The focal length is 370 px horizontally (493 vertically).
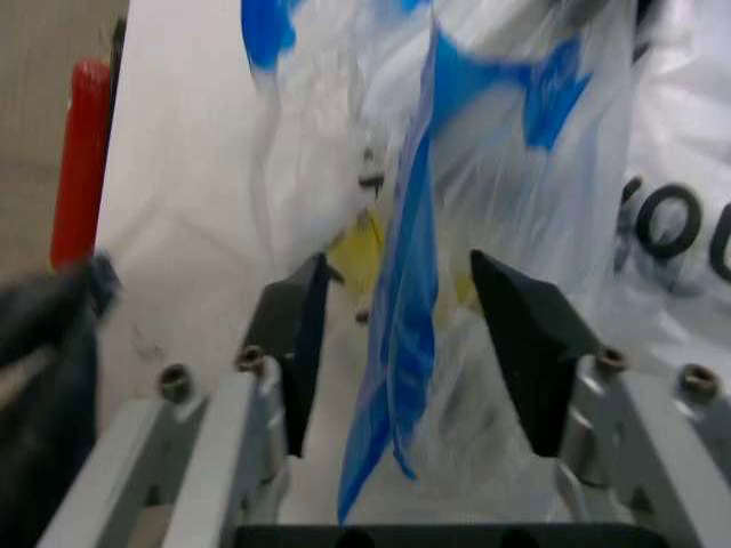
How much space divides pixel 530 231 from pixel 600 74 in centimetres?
8.2

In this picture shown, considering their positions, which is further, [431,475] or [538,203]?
[431,475]

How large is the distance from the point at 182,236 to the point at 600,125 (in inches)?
20.85

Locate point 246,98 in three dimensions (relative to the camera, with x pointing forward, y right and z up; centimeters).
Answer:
(47.5, -14.8, 17.3)

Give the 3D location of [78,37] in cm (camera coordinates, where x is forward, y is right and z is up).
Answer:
(161.8, -124.8, 79.8)

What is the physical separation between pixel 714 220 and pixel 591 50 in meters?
0.102

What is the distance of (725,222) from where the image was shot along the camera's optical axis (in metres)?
0.178

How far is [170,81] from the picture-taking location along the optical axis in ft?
1.921

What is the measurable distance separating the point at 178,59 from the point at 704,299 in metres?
0.656

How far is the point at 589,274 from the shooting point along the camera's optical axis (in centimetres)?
21.8

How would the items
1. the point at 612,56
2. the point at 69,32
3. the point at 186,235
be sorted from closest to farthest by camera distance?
the point at 612,56 → the point at 186,235 → the point at 69,32

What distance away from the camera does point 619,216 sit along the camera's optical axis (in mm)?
209

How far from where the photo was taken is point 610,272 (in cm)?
20.9

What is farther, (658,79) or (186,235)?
(186,235)

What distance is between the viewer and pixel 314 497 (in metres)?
0.345

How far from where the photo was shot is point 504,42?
0.823 feet

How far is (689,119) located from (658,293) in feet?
0.240

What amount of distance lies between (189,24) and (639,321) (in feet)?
2.060

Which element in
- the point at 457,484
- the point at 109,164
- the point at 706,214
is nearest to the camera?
the point at 706,214

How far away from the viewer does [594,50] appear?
0.227 meters

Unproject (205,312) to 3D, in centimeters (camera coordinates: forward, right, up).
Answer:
(51.2, -21.6, -3.5)

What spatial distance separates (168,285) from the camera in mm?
567
